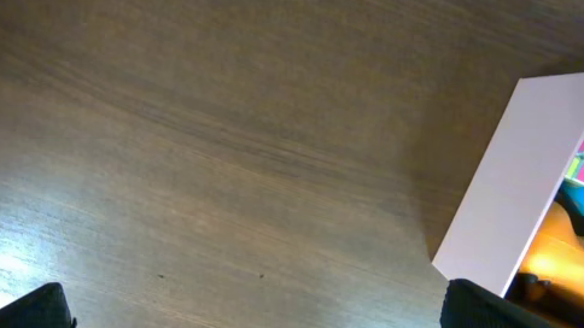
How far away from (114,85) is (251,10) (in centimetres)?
14.5

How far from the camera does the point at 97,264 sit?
1.238 ft

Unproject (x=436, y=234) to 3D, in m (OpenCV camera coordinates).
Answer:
(0.134, 0.066, 0.376)

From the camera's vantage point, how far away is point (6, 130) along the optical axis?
0.359 meters

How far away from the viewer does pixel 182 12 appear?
1.139 ft

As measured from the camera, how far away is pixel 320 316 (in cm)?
38.7

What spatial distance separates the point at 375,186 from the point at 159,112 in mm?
212

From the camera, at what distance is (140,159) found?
0.364 meters

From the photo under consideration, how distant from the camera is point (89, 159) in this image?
1.193 ft

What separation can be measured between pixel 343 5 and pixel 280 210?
0.634 ft

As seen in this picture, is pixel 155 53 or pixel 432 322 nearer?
pixel 155 53

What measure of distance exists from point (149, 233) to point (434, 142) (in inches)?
11.13

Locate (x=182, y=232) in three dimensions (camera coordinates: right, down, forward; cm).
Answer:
(-10.7, 6.6, 37.4)

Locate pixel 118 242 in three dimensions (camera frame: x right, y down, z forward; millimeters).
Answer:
(-172, 78, 375)

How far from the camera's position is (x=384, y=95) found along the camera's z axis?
1.177 feet

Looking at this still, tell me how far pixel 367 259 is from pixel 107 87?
294 millimetres

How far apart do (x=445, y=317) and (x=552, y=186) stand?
0.224 meters

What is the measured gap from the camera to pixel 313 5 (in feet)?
1.140

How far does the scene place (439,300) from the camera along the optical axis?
386 mm
